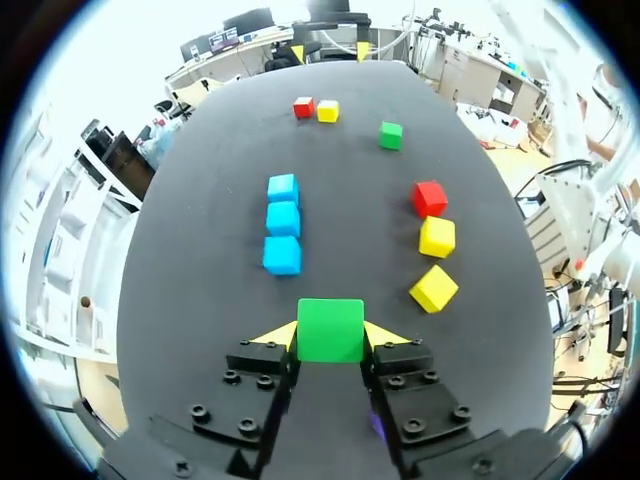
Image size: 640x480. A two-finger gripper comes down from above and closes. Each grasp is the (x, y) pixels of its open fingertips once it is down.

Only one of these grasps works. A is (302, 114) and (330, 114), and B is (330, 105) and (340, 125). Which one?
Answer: B

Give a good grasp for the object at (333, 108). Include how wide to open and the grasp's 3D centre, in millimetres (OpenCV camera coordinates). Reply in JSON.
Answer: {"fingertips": [[315, 114], [343, 115]], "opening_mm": 52, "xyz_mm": [-2, -233, 328]}

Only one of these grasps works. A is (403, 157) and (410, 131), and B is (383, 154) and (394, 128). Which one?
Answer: B

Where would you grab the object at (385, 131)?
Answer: [[373, 137], [406, 144]]

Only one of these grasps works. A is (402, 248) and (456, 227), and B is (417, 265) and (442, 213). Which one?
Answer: A

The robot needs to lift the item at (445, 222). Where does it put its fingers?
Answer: [[412, 228], [455, 253]]

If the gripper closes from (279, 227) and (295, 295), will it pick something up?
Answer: No

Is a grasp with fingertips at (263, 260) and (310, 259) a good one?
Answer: Yes

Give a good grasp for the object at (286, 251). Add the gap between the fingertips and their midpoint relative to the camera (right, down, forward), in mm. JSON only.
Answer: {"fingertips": [[253, 253], [323, 265]], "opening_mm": 81, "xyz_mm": [-46, 15, 219]}

